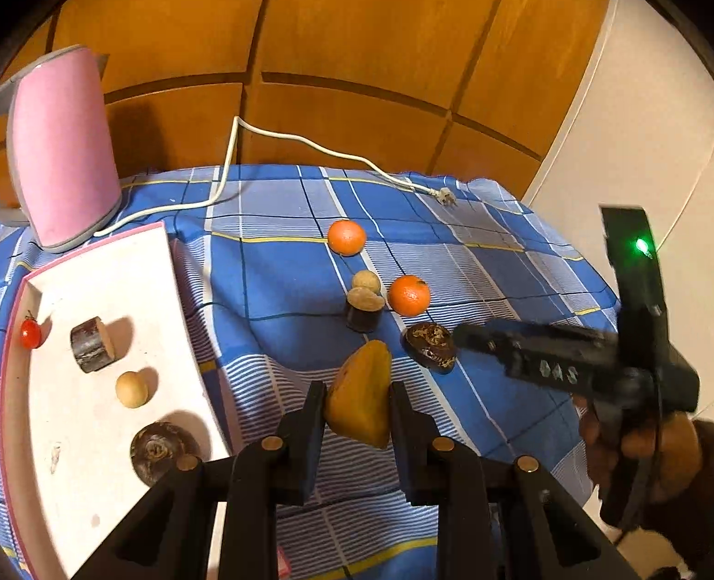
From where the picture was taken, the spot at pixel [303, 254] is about 29.0cm away.
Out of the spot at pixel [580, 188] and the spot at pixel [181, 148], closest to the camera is the spot at pixel [181, 148].
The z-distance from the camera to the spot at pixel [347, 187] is 42.3cm.
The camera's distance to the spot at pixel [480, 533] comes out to 3.7cm.
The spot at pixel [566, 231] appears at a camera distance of 62.1cm.
